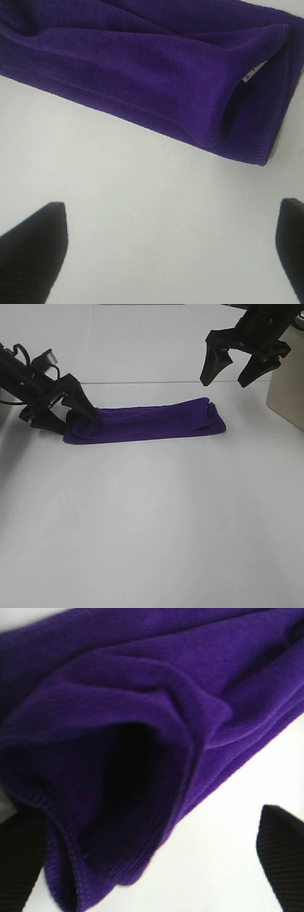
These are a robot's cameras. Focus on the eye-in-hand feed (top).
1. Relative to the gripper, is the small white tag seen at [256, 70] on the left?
No.
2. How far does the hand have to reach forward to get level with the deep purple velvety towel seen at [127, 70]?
I'd say 134 millimeters.
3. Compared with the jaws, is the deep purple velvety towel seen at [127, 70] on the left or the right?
Confirmed: left.
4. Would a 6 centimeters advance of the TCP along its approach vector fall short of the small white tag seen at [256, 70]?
Yes.
